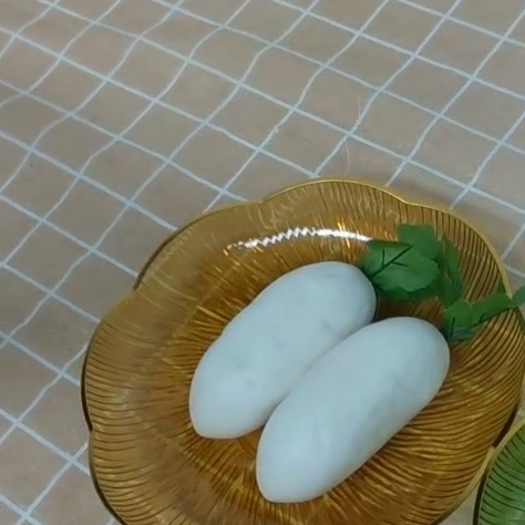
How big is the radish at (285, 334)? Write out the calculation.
Physical size ≈ 12.0 cm
Endpoints: (193, 424), (355, 267)
Apparent size = √((355 − 193)² + (424 − 267)²) = 226 px
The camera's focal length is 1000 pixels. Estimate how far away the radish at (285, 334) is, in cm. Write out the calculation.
Depth = focal length × physical size ÷ apparent size = 1000 × 12.0 ÷ 226 = 53.1 cm
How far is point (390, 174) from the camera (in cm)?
63.1
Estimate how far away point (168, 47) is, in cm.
70.2
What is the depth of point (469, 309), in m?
0.526
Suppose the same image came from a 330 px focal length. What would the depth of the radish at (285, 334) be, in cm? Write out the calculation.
Depth = focal length × physical size ÷ apparent size = 330 × 12.0 ÷ 226 = 17.5 cm
